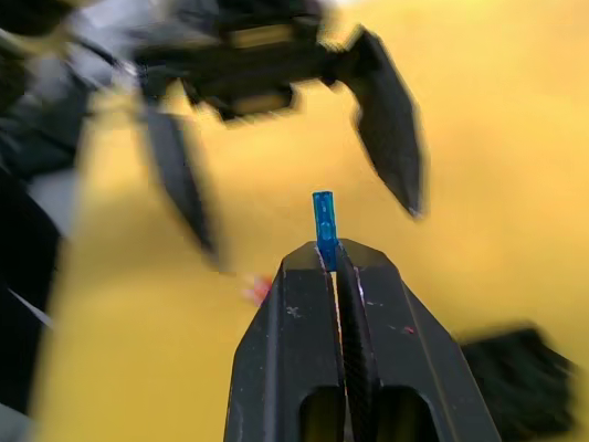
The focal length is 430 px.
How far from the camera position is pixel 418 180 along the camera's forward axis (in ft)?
0.49

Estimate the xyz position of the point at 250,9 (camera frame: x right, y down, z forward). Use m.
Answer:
(-0.015, -0.070, 0.142)

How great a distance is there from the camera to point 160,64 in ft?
0.49

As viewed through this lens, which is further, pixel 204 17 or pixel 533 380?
pixel 533 380

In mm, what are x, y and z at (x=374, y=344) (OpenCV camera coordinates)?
(11, 18, 62)

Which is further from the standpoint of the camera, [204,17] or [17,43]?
[17,43]

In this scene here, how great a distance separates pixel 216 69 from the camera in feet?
0.52

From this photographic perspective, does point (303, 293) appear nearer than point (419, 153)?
Yes

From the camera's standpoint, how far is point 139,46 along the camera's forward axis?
144 millimetres

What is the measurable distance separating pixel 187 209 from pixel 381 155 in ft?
0.24

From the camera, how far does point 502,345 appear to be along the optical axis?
18.8 centimetres

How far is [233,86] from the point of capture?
0.17 m

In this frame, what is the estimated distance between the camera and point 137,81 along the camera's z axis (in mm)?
151

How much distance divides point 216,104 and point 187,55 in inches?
1.03

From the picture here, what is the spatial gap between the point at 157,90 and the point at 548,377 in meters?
0.19

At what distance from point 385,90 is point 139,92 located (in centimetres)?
9.0

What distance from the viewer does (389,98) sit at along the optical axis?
0.16 meters

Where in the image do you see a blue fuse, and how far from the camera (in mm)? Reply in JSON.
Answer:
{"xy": [323, 217], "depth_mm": 103}
